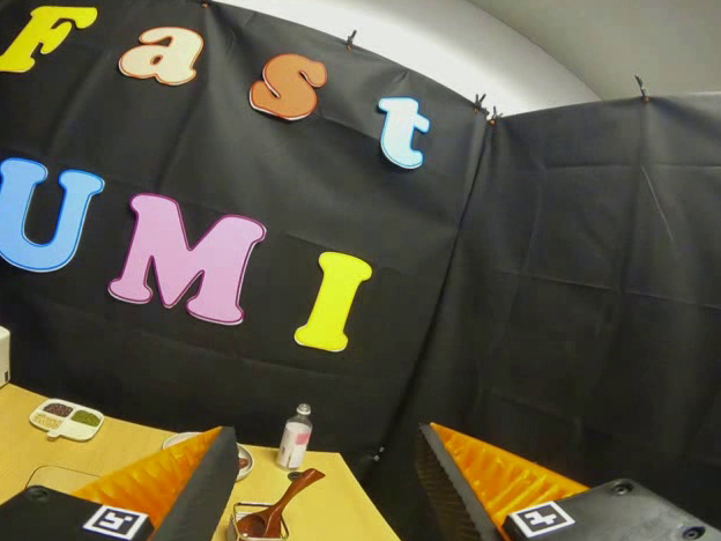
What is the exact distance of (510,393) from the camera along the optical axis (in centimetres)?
89.8

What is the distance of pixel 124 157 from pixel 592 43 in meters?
2.566

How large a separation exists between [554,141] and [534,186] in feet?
0.666

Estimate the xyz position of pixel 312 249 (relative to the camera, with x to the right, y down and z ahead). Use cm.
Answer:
(-13.0, -6.6, 100.4)

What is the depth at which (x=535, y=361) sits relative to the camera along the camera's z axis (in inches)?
34.69

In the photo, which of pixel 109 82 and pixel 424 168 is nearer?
pixel 109 82

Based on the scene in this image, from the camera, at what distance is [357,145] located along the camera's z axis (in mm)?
1071

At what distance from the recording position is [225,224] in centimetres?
89.8

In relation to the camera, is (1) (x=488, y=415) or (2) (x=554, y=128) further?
(2) (x=554, y=128)

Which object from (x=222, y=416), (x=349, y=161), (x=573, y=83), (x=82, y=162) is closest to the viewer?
(x=82, y=162)

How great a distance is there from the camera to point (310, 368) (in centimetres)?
100.0

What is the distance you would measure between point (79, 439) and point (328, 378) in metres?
0.699

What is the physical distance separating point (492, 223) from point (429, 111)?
50.2 cm

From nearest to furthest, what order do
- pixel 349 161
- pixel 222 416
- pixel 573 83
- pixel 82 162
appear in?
pixel 82 162 → pixel 222 416 → pixel 349 161 → pixel 573 83

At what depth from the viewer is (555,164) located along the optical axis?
3.378 feet

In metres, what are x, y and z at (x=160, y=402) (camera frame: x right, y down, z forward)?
(-0.521, 0.403, 0.821)

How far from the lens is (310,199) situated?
100.2 centimetres

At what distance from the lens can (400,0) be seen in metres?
1.359

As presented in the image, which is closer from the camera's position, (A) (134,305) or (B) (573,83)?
(A) (134,305)

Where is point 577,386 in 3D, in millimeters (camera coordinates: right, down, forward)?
(537, 320, 756)

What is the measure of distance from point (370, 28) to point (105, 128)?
114.6cm

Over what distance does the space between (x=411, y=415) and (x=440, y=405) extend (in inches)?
3.82

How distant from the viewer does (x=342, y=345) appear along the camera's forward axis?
1.044 meters
